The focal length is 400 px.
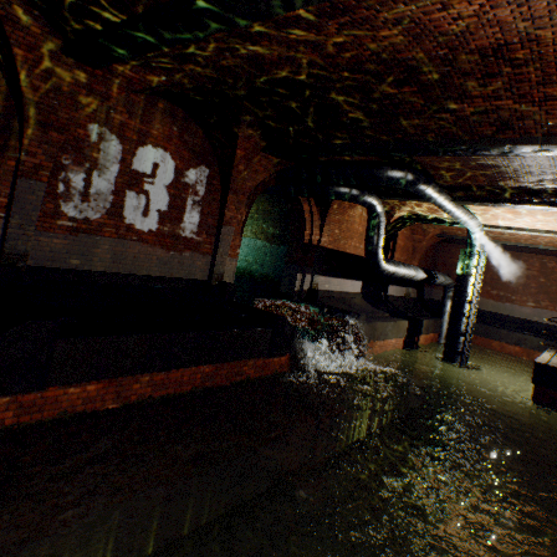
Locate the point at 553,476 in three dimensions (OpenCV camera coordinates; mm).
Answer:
(7992, 5643, 12532)

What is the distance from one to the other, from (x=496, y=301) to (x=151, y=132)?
2287 cm

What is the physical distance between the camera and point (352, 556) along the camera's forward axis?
10.5m

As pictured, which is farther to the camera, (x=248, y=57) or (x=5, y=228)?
(x=5, y=228)

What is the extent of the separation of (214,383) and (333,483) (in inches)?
251

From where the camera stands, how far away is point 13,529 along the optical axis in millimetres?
5965

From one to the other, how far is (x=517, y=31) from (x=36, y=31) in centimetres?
654

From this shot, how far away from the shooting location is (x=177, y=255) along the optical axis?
32.6 feet

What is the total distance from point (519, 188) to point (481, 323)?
14.4m

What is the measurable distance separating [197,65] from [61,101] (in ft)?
8.18

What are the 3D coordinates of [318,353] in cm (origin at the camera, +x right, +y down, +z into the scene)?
(119, 215, 1225)

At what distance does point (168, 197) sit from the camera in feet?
30.7

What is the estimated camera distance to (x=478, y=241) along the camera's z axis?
15.9 meters

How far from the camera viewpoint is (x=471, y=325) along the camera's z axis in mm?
16507

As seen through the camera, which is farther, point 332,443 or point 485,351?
point 485,351

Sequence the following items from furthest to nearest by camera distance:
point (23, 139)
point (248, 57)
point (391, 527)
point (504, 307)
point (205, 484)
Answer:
point (504, 307) > point (391, 527) > point (205, 484) > point (23, 139) > point (248, 57)

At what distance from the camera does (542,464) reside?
1269 centimetres

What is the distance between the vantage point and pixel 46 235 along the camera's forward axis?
7.44 metres

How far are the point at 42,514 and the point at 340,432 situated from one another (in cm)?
954

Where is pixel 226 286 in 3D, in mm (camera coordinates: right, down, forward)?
(-1399, 144, 10727)

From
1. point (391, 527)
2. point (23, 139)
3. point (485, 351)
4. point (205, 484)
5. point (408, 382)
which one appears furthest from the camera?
point (485, 351)

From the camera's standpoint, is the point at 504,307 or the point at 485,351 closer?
the point at 485,351

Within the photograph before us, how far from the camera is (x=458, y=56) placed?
16.3 feet
